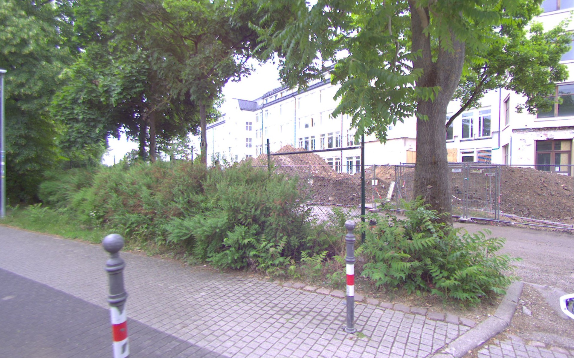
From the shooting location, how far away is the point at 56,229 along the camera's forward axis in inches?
287

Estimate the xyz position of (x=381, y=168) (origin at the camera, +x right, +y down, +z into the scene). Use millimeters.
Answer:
(6840, -940, 21841)

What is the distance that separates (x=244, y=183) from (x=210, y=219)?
3.46 ft

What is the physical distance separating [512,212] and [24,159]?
1916 centimetres

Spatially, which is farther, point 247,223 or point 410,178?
point 247,223

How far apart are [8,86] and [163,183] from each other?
8732 mm

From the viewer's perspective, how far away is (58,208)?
972 cm

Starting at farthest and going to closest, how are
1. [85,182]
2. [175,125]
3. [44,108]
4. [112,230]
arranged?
[175,125] > [44,108] > [85,182] > [112,230]

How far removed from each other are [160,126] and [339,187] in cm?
966

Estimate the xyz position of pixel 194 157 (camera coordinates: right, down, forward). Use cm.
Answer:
(-191, -45, 593)

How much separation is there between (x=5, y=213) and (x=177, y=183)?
8696 millimetres

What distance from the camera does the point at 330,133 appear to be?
5043 cm

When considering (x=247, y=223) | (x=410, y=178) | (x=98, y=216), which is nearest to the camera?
(x=410, y=178)

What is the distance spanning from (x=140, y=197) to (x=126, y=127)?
25.9ft

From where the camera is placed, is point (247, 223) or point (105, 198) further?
point (105, 198)

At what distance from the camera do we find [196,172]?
19.5ft

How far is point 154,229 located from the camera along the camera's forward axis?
589cm

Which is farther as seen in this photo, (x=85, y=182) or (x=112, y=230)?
(x=85, y=182)

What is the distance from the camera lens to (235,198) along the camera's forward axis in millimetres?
4925

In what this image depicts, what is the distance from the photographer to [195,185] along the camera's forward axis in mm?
6362

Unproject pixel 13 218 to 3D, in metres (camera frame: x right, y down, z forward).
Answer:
(-8.38, 1.09, 8.94)

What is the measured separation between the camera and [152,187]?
618 cm

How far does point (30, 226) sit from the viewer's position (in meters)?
7.75
